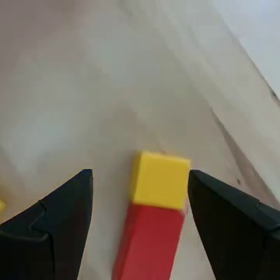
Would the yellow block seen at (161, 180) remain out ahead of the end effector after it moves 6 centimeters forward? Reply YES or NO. NO
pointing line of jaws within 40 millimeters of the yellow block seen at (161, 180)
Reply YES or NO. YES
